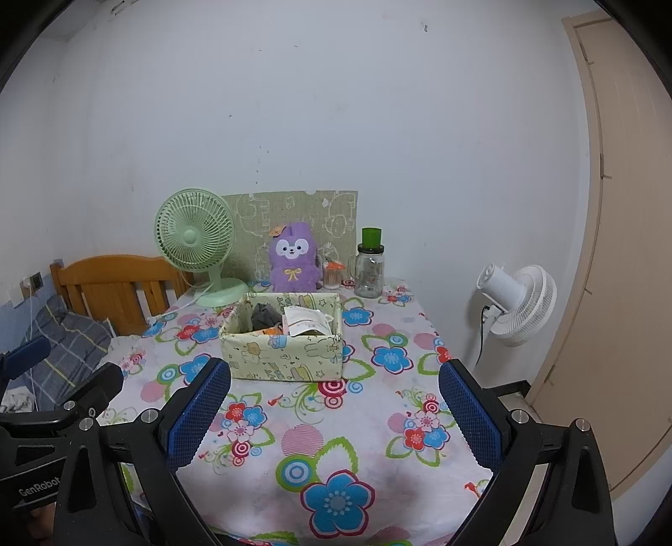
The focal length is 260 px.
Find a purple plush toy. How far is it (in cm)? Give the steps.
Location: (292, 251)
Endpoints: (269, 259), (316, 256)
Size in the image = sqrt((316 - 269)**2 + (259 - 256)**2) = 47 px
True size ~ 13.3 cm
Distance from the camera = focal length * true size / size in the image = 260 * 13.3 / 47 = 73.6 cm
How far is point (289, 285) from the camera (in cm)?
69.1
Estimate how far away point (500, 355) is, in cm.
102.4
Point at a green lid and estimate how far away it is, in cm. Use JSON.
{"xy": [369, 234], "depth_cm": 65.9}
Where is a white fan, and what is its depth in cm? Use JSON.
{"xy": [523, 296], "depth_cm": 65.9}
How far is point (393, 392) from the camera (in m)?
0.40
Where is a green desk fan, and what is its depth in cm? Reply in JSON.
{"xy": [194, 232], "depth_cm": 53.4}
